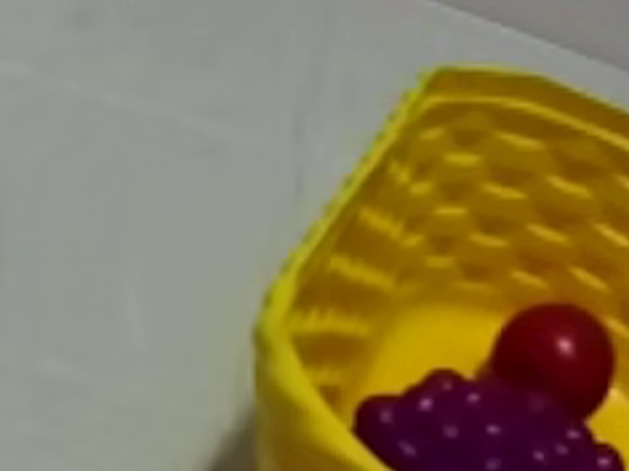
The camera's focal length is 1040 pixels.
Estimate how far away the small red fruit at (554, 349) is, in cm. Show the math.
Actual size ~ 4.4 cm
Edge pixels: (504, 324), (611, 378)
Size in pixels = sqrt((611 - 504)**2 + (378 - 324)**2) = 120 px
Distance from the camera = focal length * actual size / size in pixels = 1040 * 4.4 / 120 = 38.1 cm
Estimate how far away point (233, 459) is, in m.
0.337
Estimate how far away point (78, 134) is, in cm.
43.6
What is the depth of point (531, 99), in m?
0.353
